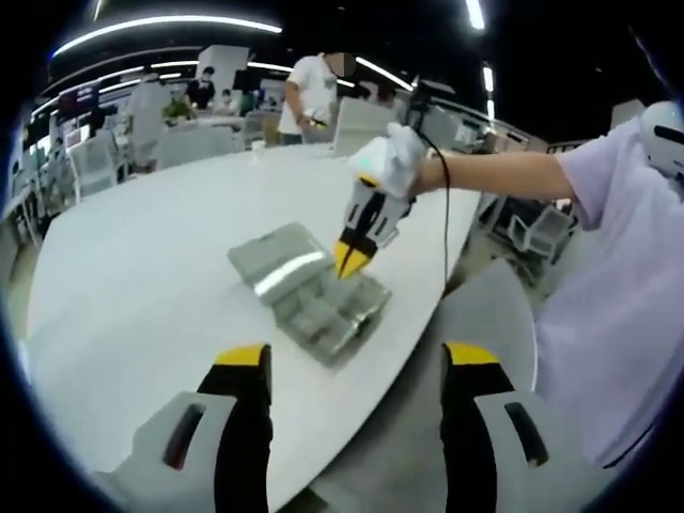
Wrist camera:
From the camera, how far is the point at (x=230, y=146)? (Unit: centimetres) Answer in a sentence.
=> The point at (x=230, y=146) appears at a camera distance of 107.1 cm.
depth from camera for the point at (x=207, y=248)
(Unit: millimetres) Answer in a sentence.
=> In this image, the depth of the point at (x=207, y=248) is roughly 430 mm.
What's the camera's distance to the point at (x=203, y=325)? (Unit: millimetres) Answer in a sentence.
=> The camera sees the point at (x=203, y=325) at a depth of 288 mm.
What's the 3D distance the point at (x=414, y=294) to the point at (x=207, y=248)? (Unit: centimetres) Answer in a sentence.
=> The vector from the point at (x=414, y=294) to the point at (x=207, y=248) has a length of 45.7 cm.
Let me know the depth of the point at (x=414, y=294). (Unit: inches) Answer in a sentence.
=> The point at (x=414, y=294) has a depth from the camera of 17.7 in.
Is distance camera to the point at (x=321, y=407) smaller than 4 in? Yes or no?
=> No
